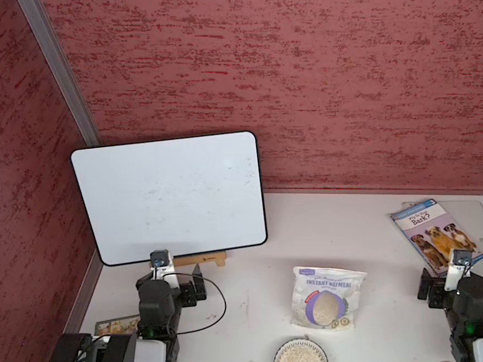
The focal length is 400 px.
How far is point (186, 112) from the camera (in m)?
1.059
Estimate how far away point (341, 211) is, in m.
1.199
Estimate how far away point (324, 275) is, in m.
0.825
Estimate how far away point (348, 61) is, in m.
0.947
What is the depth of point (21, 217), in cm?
82.8
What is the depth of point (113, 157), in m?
0.888
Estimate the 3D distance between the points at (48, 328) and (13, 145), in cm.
41.5
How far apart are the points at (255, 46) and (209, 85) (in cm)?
15.5
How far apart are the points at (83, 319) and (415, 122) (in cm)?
98.4
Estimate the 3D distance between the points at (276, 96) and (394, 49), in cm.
30.2
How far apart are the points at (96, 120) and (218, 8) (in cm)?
46.6
